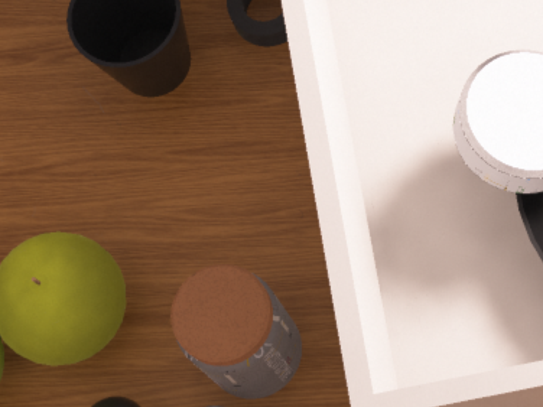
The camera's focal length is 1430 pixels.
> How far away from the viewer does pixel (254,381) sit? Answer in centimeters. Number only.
86.4
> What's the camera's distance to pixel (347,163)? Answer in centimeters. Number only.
84.4
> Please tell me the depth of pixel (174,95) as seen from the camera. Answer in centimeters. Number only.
99.0
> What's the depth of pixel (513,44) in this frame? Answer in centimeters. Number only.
95.5
